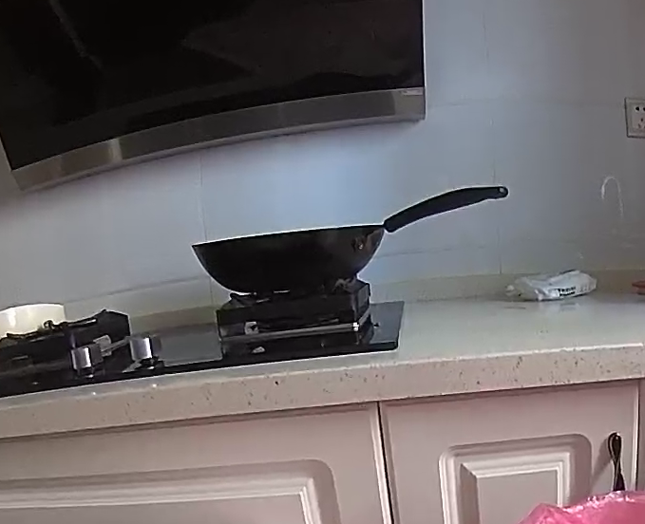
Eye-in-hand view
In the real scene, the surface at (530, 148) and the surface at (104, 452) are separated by 95 cm, point to point.
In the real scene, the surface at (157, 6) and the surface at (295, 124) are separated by 37 cm, point to point.
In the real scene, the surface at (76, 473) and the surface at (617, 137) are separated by 115 cm, point to point.
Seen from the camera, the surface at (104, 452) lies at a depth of 67 cm.
